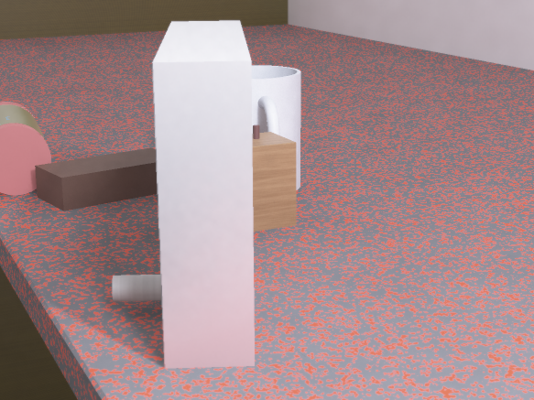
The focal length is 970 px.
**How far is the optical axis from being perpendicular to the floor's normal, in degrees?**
16

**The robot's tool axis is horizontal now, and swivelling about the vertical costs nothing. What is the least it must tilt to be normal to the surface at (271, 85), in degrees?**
0

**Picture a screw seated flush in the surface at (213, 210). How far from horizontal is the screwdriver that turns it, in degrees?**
0

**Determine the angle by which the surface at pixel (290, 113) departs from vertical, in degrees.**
0

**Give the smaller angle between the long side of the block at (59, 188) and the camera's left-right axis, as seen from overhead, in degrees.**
36

